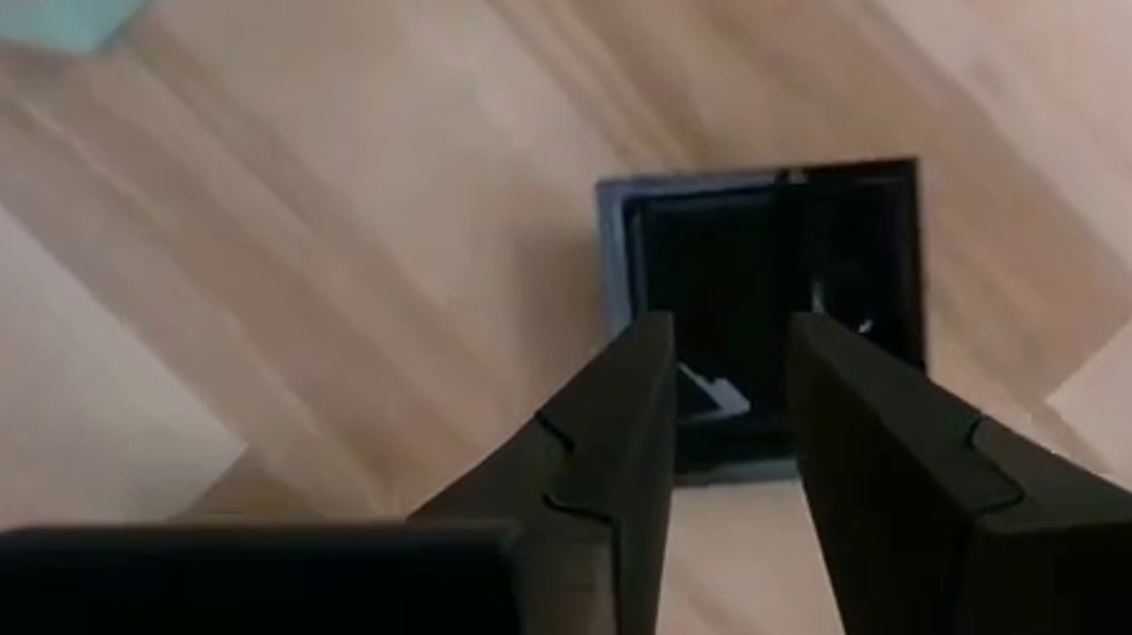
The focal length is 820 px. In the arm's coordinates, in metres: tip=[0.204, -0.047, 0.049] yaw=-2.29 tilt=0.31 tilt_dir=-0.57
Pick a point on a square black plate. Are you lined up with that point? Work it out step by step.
Square black plate: at (767, 308)
Spot straight below the gripper: (730, 288)
Gap right in the image ≈ 0.008 m
Gap up in the image ≈ -0.004 m
Image right, in the arm's axes = (cos(yaw), sin(yaw)) = (cos(-2.29), sin(-2.29)) = (-0.659, -0.752)
Image up, in the arm's axes = (-sin(yaw), cos(yaw)) = (0.752, -0.659)
Move = gap right × image right + gap up × image up = 0.008 × (-0.659, -0.752) + (-0.004) × (0.752, -0.659) = (-0.008, -0.003) m
New position = tip + move = (0.204, -0.047) + (-0.008, -0.003) = (0.196, -0.050) m
Distance to move = √((-0.008)² + (-0.003)²) = 0.009 m
Lined up (within 0.02 m)? 0.009 < 0.02, so yes
